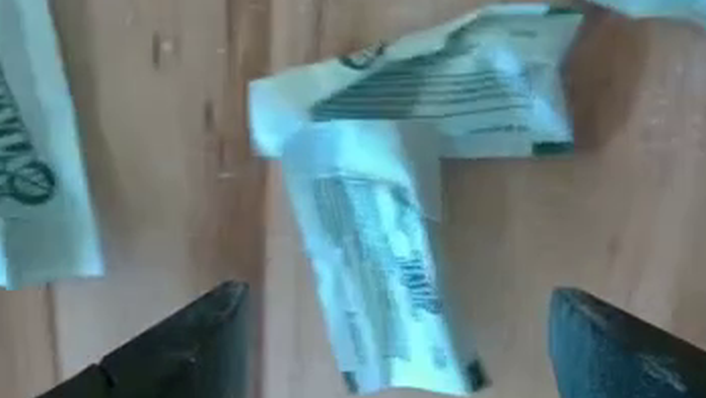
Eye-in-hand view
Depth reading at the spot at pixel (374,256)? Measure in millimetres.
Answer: 126
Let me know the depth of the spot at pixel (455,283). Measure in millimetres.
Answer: 139
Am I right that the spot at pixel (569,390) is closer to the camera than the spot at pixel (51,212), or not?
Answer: yep
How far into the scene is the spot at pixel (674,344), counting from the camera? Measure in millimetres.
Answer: 84
